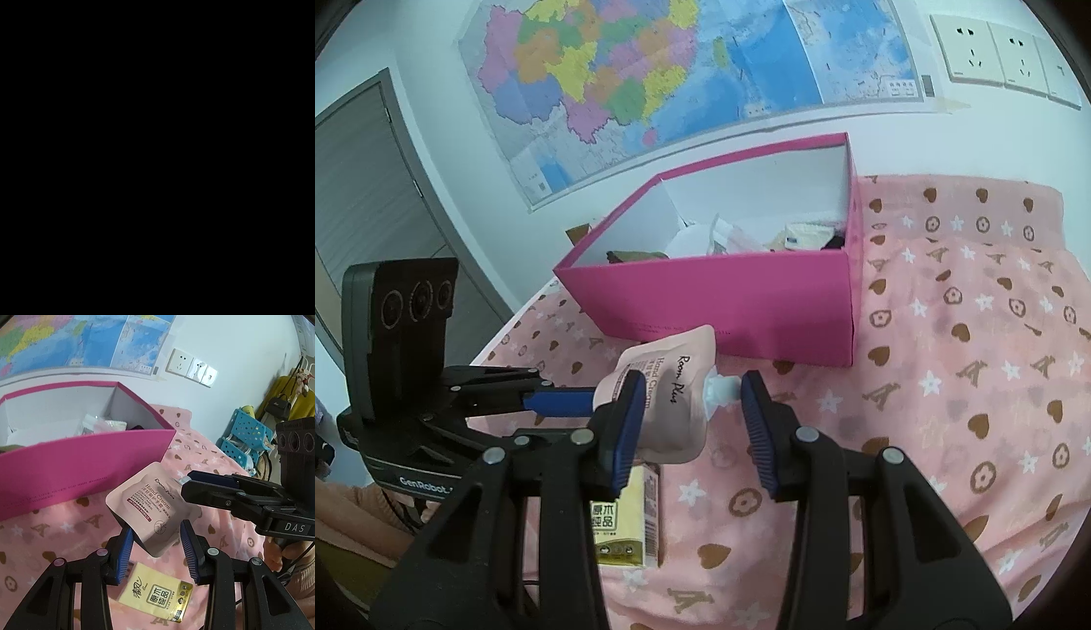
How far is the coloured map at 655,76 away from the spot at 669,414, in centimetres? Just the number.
42.0
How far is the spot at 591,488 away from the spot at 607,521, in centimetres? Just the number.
11.1
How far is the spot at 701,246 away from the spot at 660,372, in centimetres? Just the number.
31.0
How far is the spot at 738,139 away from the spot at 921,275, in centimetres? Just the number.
27.5
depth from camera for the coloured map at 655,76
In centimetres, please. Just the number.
31.4
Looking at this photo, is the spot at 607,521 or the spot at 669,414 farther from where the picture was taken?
spot at 607,521
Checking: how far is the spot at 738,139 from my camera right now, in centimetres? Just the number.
34.1
